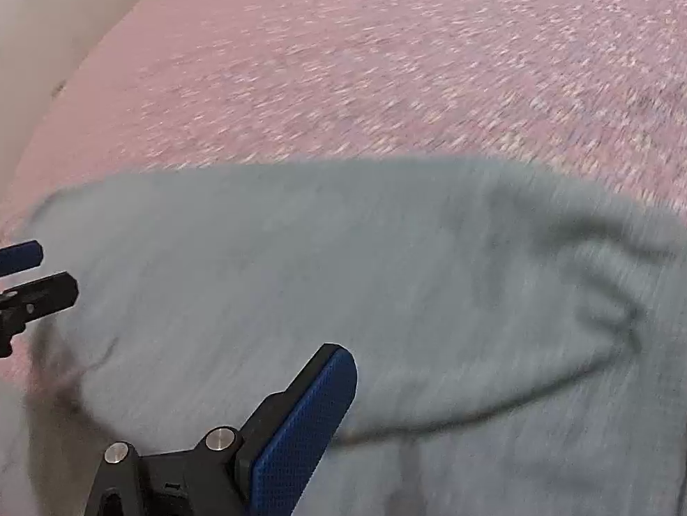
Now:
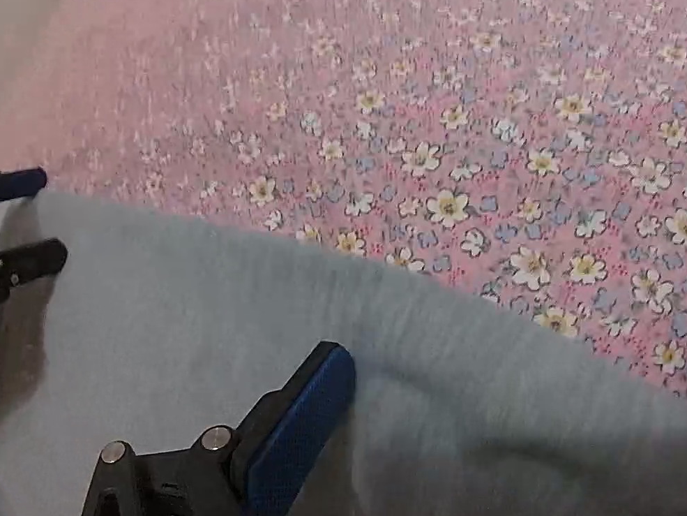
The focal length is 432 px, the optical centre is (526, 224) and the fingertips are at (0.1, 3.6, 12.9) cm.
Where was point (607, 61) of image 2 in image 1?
[589, 66]
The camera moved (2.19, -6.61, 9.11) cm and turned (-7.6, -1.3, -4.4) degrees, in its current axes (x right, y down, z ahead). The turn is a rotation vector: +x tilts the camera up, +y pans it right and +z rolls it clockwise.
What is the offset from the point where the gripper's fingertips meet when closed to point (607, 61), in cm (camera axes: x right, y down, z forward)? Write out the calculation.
In image 1: (589, 66)
Lens distortion: too large to triangulate
Depth by eye: about 13.9 cm
Right of the camera: about 2.8 cm
Down from the camera: about -5.6 cm
Offset = (right, down, depth) - fingertips = (2.8, -5.6, 13.9) - (0.1, 3.6, 12.9) = (2.7, -9.2, 1.0) cm
Would the fingertips close on that exact spot? no
